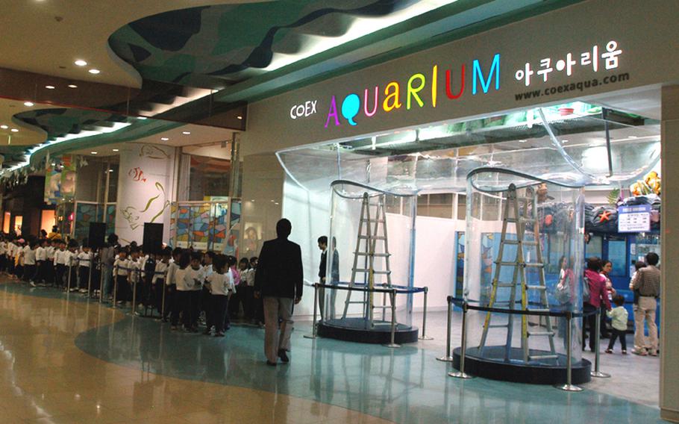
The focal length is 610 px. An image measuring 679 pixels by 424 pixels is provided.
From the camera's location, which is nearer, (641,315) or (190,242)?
(641,315)

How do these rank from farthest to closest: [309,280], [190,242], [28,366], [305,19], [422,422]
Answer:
1. [190,242]
2. [309,280]
3. [305,19]
4. [28,366]
5. [422,422]

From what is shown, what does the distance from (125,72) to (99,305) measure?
5.14m

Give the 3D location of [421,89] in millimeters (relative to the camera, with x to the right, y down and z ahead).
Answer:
(1044, -1568, 7750)

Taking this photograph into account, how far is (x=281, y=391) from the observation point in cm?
578

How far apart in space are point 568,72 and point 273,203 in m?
6.29

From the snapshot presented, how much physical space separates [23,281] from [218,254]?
1068 centimetres

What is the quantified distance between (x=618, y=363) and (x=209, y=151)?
11.7 m

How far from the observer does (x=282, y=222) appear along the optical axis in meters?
7.33

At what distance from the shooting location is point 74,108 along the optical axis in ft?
34.9

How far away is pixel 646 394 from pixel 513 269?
1950mm

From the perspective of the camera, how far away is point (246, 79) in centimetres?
1053

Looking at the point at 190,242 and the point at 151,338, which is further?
the point at 190,242

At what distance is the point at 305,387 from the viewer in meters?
6.02

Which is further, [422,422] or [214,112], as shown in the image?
[214,112]

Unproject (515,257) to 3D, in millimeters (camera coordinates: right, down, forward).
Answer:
(2159, 555, 7453)

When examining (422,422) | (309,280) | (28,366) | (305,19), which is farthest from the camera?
(309,280)

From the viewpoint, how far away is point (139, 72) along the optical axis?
32.8ft

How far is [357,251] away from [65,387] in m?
5.36

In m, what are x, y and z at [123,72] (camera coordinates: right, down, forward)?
(-3.42, -2.21, 9.62)

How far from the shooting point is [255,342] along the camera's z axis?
28.6ft

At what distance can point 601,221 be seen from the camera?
12664mm

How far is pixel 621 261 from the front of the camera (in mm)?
12555
